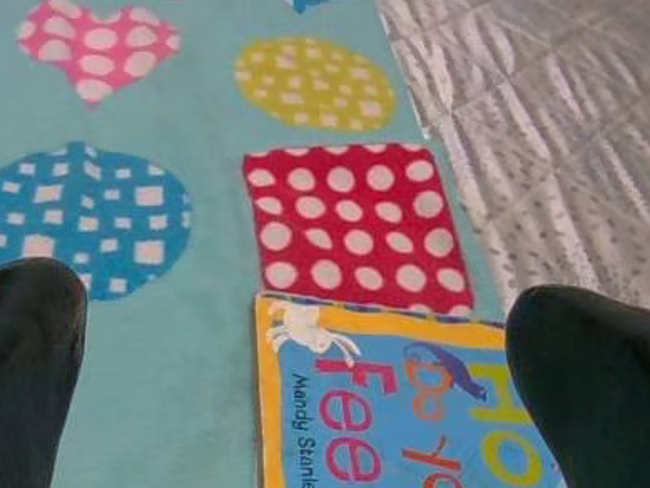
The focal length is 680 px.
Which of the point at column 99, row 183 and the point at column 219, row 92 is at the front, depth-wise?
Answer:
The point at column 99, row 183.
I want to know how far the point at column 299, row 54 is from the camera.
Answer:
58.1 centimeters from the camera.
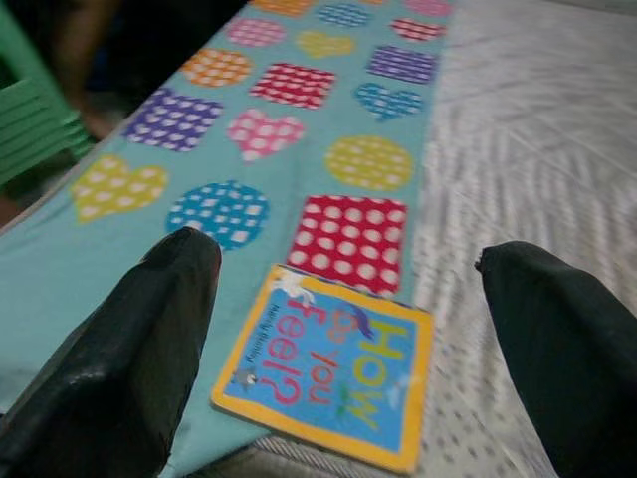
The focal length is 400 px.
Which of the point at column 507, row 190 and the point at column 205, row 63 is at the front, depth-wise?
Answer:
The point at column 507, row 190.
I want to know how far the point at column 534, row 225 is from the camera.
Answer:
55.5 centimeters from the camera.
